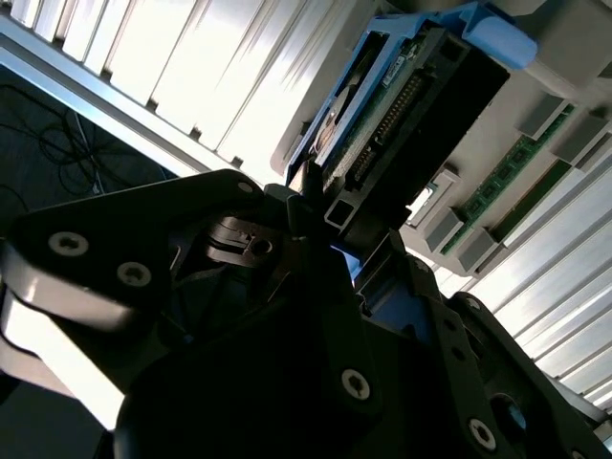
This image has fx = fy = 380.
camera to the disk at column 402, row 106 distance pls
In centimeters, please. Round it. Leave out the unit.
12
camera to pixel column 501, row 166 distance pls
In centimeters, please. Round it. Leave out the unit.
29
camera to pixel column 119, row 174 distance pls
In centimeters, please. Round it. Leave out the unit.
118
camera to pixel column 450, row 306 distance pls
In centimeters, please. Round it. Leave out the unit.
12
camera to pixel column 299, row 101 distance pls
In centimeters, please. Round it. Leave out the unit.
29
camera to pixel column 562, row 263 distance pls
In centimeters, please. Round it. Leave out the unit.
33
